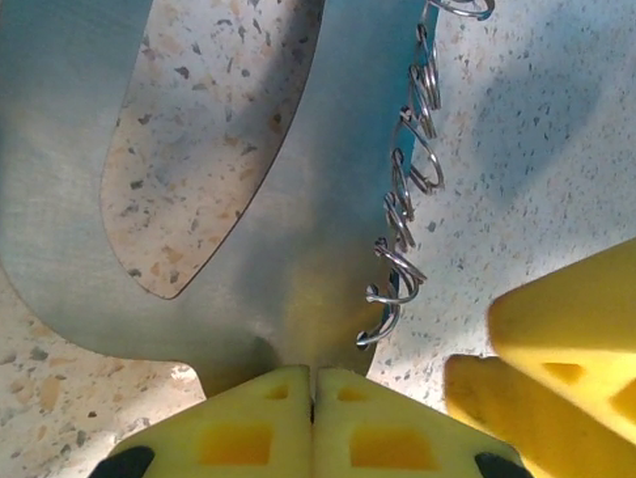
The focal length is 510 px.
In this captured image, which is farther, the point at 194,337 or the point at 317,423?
the point at 194,337

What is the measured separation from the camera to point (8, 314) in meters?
0.077

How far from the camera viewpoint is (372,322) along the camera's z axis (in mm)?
127

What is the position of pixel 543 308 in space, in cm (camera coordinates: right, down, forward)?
(4.5, 1.4, 10.4)

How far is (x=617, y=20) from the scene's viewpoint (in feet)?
0.741

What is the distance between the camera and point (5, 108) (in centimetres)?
6.9

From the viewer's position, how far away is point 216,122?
0.312ft

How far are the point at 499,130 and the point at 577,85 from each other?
66 mm

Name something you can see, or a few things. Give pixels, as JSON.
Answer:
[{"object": "wire coil", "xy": [418, 146]}, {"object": "keyring", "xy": [422, 121]}]

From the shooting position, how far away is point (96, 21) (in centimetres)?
7.5

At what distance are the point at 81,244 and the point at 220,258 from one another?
0.086 ft

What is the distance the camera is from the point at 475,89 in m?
0.155

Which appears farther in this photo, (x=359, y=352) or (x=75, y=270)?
(x=359, y=352)

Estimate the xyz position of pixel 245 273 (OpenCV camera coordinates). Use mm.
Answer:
(-15, 7, 102)

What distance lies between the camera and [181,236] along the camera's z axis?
0.095 metres

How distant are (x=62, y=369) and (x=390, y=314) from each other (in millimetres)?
77

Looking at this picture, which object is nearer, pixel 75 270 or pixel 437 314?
pixel 75 270

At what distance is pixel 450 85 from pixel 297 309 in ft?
0.266
